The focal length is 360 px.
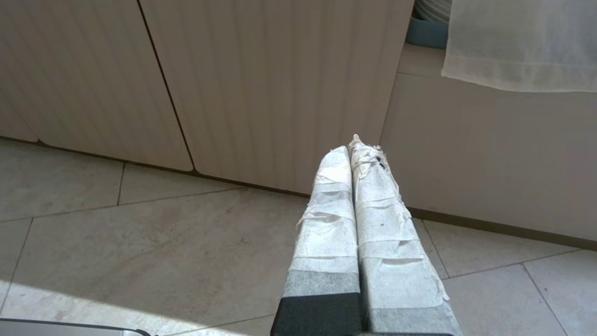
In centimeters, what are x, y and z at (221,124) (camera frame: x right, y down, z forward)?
(-16.0, -9.2, 76.0)

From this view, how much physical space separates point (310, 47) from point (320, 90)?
0.086 metres

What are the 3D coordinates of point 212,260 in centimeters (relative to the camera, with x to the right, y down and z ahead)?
(-19.4, 21.2, 81.2)

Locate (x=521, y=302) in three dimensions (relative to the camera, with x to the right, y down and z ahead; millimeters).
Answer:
(501, 301, 748)

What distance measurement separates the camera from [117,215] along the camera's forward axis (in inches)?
35.28

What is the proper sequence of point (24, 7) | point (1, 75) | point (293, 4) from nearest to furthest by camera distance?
point (293, 4) < point (24, 7) < point (1, 75)

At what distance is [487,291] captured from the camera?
2.516ft

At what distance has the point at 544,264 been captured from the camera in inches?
32.08

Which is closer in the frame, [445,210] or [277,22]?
[277,22]

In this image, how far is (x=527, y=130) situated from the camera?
608 millimetres

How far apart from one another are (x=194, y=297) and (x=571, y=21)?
2.730 ft

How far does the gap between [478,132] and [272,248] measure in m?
0.510

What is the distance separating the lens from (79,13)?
632 millimetres

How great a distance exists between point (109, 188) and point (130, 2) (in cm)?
53.0

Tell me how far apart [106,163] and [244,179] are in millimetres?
414

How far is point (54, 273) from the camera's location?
0.799m

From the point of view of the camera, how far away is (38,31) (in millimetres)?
687

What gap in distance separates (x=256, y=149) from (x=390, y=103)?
0.314 metres

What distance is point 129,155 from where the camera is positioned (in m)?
0.934

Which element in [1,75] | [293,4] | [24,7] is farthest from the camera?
[1,75]

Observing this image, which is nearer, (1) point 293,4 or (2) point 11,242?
(1) point 293,4

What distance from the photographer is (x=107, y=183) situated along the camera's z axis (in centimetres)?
96.1

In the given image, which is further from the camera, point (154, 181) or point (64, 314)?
point (154, 181)
